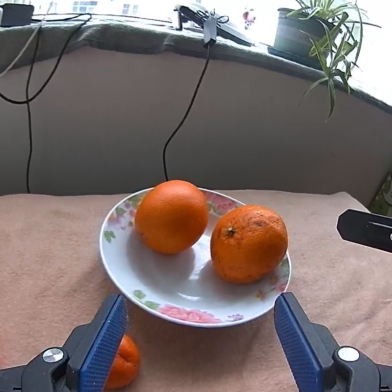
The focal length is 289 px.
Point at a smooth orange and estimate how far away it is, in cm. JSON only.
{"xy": [170, 217], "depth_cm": 24.5}
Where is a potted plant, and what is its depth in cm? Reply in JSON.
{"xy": [318, 34], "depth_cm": 42.6}
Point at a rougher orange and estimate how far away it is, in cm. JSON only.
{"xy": [248, 243], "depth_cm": 23.3}
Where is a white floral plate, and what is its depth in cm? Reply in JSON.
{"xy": [159, 287], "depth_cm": 24.3}
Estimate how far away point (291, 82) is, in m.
0.474
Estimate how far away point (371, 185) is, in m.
0.762
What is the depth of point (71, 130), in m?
0.398
